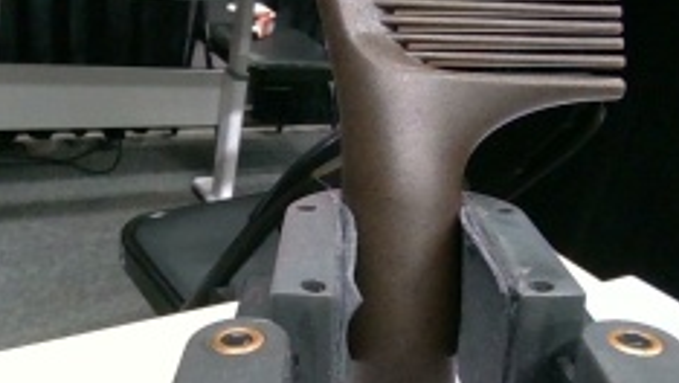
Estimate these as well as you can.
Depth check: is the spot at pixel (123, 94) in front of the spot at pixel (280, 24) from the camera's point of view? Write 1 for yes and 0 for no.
1
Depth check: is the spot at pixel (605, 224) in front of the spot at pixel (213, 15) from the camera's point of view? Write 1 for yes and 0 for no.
1
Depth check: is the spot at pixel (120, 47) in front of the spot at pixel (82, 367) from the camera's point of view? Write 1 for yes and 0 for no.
0
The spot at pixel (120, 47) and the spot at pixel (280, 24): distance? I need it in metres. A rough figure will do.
0.5
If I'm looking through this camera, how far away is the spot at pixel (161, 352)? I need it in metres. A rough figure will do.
0.3
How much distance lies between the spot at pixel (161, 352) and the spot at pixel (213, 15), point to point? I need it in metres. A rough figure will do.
1.7
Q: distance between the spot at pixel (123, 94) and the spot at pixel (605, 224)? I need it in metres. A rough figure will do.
1.1
